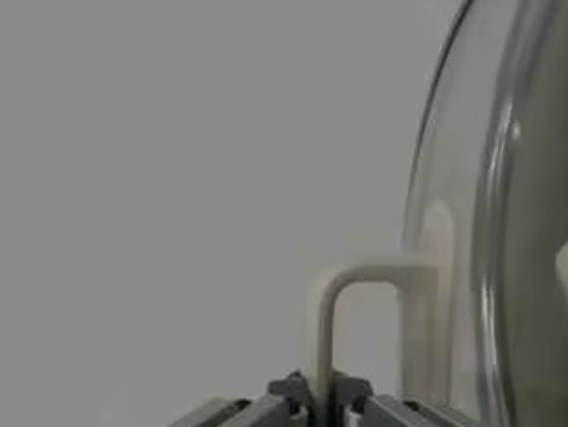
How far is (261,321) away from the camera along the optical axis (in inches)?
20.75

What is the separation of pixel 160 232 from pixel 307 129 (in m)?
0.16

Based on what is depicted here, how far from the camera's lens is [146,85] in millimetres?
528

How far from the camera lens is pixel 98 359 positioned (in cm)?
52.2

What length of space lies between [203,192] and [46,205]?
0.441ft

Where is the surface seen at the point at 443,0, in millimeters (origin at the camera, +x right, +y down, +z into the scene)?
(139, -184, 528)

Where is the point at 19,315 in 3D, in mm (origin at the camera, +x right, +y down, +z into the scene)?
(-228, 88, 520)

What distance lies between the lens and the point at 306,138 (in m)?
0.53

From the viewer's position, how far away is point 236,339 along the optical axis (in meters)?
0.53

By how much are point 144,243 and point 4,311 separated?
0.13 m

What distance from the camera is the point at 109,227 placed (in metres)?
0.53

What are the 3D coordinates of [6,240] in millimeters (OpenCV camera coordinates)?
(-238, 23, 519)

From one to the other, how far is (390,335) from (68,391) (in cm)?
28.5

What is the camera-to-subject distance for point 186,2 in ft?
1.73

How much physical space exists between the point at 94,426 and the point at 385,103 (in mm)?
377

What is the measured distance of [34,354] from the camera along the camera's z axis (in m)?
0.52

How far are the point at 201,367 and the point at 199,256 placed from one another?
0.10 m

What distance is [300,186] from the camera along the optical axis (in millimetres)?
529
